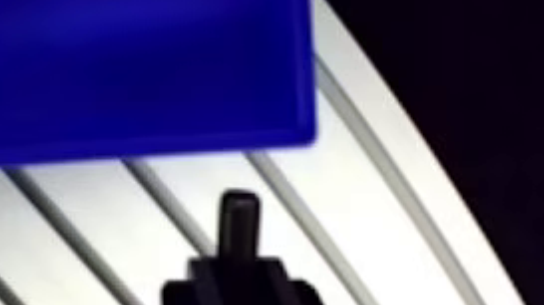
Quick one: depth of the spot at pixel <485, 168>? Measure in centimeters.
The estimated depth of the spot at pixel <485, 168> from the camera is 141.8 cm.

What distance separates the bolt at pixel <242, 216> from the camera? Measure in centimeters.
The distance from the camera to the bolt at pixel <242, 216> is 18.2 cm.

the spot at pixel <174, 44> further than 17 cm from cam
Yes

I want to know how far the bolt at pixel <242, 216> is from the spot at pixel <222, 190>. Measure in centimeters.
Taking depth into account, the bolt at pixel <242, 216> and the spot at pixel <222, 190> are 20.3 cm apart.

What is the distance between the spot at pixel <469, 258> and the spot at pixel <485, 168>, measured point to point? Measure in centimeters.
Between the spot at pixel <469, 258> and the spot at pixel <485, 168>, the distance is 104.9 cm.

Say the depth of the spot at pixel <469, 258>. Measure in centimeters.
Along the camera's viewing axis, the spot at pixel <469, 258> is 41.2 cm out.

